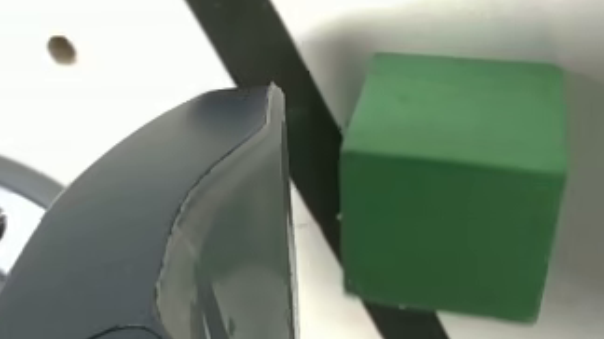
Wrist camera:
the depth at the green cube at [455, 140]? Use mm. About 134 mm from the camera.
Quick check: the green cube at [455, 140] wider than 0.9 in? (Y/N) Y
